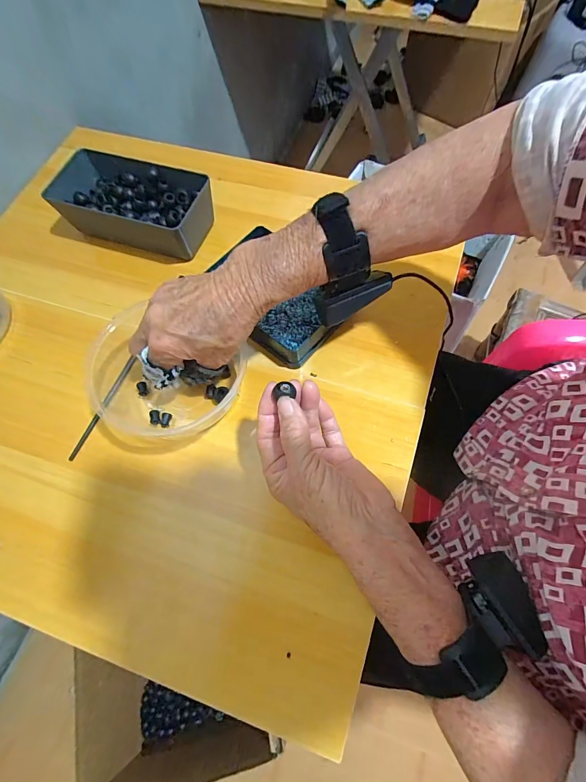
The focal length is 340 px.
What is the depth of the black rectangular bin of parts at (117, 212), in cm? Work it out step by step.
Opposite edges: (44, 188), (213, 225)
Actual size ≈ 21.2 cm
Size in the image = √((213 - 44)² + (225 - 188)²) = 173 px
Depth = focal length · actual size / size in the image = 340 · 21.2 / 173 = 41.7 cm
